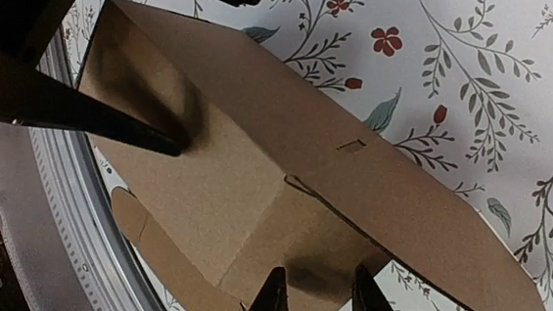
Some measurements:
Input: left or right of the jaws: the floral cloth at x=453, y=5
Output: right
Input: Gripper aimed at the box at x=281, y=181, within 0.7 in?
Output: nope
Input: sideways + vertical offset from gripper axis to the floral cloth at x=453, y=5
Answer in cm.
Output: right 7.2 and up 7.0
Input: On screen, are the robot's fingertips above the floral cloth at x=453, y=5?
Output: nope
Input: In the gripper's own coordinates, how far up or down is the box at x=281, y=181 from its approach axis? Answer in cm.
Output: up 3.5
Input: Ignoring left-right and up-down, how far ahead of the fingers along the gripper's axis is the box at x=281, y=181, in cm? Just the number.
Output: 0.5
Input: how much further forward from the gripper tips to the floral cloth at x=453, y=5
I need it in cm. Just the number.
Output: 10.3
